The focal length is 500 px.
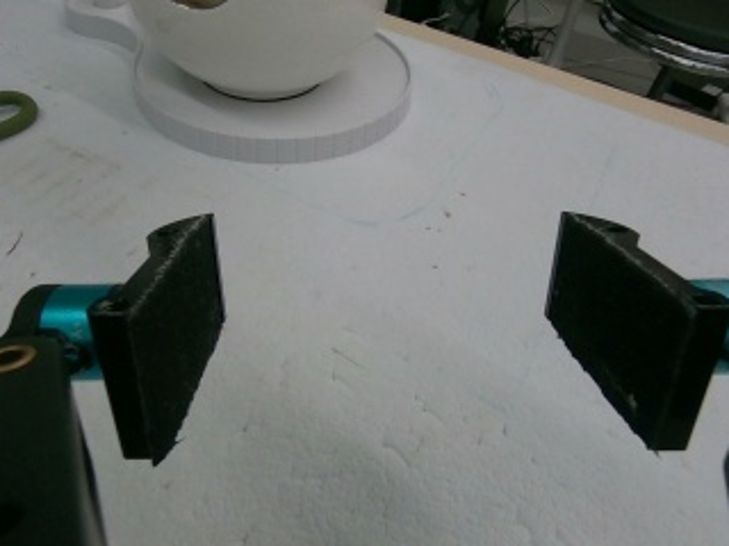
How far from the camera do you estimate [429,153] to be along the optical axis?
273mm

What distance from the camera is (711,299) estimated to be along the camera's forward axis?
77 mm

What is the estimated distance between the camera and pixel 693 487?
0.163 metres

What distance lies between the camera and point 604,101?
1.119 ft

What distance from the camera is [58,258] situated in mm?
198

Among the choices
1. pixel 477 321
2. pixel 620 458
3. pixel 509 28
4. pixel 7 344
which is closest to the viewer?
pixel 7 344

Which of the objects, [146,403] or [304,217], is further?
[304,217]

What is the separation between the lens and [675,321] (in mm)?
78

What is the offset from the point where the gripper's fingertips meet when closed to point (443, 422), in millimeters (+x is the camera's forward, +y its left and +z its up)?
(56, -22, -44)

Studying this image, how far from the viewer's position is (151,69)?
0.915ft

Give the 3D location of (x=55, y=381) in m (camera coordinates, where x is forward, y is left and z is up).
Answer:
(0.063, 0.040, -0.014)

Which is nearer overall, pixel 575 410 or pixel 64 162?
pixel 575 410

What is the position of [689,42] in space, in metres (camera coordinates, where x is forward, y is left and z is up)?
(0.783, -0.503, 0.359)

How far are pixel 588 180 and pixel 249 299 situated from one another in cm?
19.3

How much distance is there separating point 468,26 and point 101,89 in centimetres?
153.7

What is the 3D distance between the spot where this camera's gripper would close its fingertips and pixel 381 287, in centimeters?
9.3

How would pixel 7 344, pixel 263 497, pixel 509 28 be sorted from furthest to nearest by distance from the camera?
pixel 509 28
pixel 263 497
pixel 7 344

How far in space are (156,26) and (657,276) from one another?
237 millimetres

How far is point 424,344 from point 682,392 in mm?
113

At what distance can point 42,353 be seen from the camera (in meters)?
0.068

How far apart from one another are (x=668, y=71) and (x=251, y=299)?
1045mm

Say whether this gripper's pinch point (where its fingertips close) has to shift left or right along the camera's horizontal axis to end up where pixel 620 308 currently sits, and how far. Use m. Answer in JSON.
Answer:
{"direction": "right", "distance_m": 0.041}

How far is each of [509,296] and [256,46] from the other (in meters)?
0.158

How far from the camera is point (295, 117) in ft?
0.856

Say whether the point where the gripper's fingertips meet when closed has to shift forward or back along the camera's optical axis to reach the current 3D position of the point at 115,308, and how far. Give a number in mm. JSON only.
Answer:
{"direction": "back", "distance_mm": 39}

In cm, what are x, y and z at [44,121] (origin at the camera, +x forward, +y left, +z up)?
(25.9, 17.3, 8.2)

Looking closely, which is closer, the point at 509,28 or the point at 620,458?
the point at 620,458
